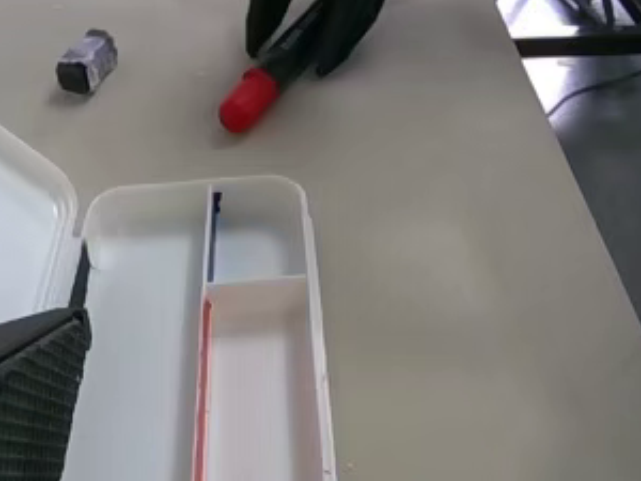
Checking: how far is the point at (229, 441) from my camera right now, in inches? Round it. 10
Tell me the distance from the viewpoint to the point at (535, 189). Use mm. 358
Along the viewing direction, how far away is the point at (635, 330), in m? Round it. 0.29
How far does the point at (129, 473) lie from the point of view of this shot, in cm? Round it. 24
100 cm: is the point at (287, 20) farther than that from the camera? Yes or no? No
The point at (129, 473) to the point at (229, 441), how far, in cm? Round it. 3
